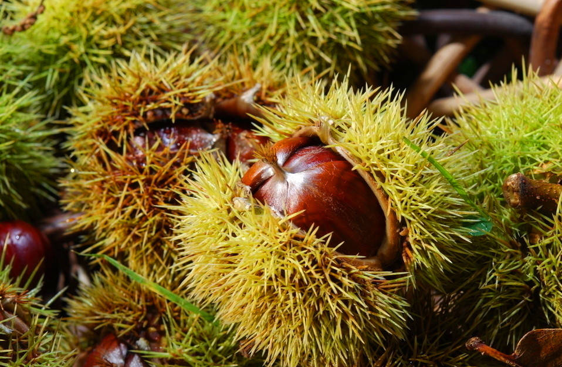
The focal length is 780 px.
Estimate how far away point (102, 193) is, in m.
0.179
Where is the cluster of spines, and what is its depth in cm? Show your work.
Location: (159, 171)
Endpoints: (94, 245), (201, 57)
Apparent span = √((201 - 94)² + (245 - 57)²) = 216 px
Actual span ≈ 5.0 cm
Depth = focal length · actual span / apparent span = 780 · 5.0 / 216 = 18.1 cm
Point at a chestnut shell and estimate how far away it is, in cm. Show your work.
Location: (327, 197)
Endpoints: (270, 152), (399, 251)
Apparent span = √((399 - 270)² + (251 - 152)²) = 163 px
Actual span ≈ 3.1 cm
Depth = focal length · actual span / apparent span = 780 · 3.1 / 163 = 14.8 cm
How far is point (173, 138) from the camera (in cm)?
18.0
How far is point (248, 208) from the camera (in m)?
0.147
